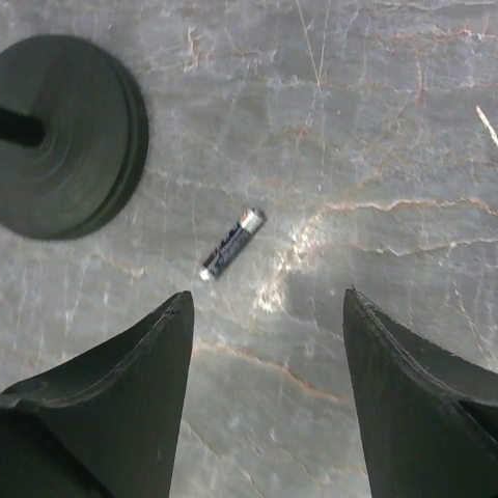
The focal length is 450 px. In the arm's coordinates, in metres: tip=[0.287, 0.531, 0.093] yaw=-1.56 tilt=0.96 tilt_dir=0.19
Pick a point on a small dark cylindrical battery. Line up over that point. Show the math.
Small dark cylindrical battery: pixel (245, 228)
Going straight down, the gripper lands at: (307, 292)
Error right in the image ~ -0.029 m
Error up in the image ~ 0.031 m
Image right, in the arm's axes = (cos(yaw), sin(yaw)) = (cos(-1.56), sin(-1.56)) = (0.011, -1.000)
Image up, in the arm's axes = (-sin(yaw), cos(yaw)) = (1.000, 0.011)
Move = error right * image right + error up * image up = -0.029 * (0.011, -1.000) + 0.031 * (1.000, 0.011) = (0.031, 0.029) m
New position = tip + move = (0.287, 0.531) + (0.031, 0.029) = (0.318, 0.560) m
Length of the move = sqrt(0.031**2 + 0.029**2) = 0.042 m
Lined up before moving (within 0.02 m)? 0.042 >= 0.02, so no
